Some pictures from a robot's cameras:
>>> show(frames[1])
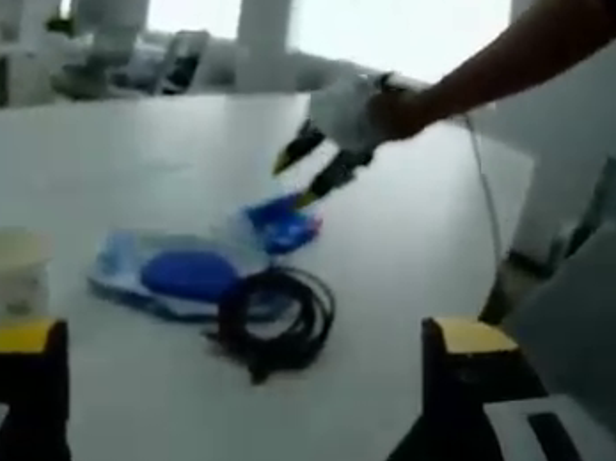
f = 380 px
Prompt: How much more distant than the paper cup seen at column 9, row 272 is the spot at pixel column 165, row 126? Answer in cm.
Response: 67.6

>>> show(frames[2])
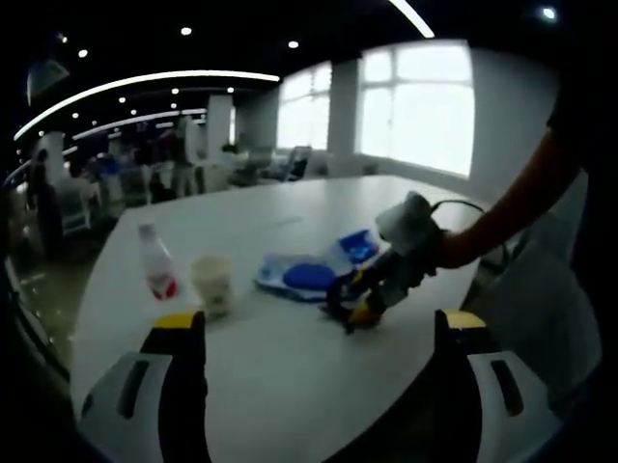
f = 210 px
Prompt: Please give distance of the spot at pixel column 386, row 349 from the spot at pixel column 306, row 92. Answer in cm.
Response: 430.0

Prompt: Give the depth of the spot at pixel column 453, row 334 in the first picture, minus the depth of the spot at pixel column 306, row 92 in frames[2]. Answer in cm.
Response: -332.6

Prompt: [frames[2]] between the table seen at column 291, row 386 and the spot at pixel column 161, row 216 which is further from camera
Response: spot at pixel column 161, row 216

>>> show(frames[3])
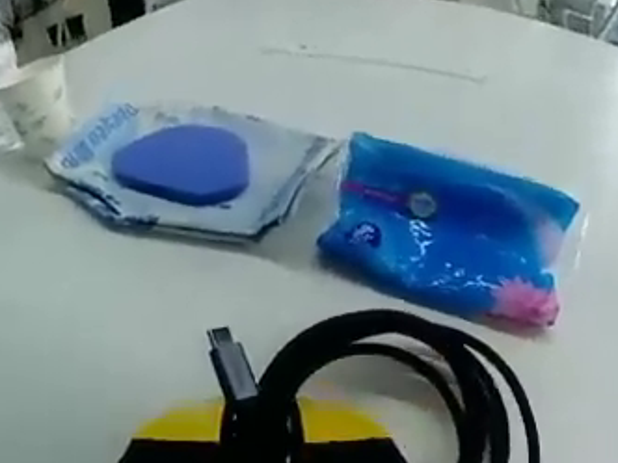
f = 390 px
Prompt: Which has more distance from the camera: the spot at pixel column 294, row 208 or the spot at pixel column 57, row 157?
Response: spot at pixel column 57, row 157

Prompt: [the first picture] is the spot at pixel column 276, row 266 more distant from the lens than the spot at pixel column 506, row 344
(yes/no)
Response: Yes.

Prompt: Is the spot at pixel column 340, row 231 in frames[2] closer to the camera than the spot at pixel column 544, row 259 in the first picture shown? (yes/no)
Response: Yes.

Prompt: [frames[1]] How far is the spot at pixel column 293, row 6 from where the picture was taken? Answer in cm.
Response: 268.6

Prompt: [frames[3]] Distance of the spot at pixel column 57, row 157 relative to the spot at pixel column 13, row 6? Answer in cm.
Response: 597.4

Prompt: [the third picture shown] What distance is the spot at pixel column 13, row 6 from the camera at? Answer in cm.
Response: 364.0

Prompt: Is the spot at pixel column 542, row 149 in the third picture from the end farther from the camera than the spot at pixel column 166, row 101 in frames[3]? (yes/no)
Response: Yes.

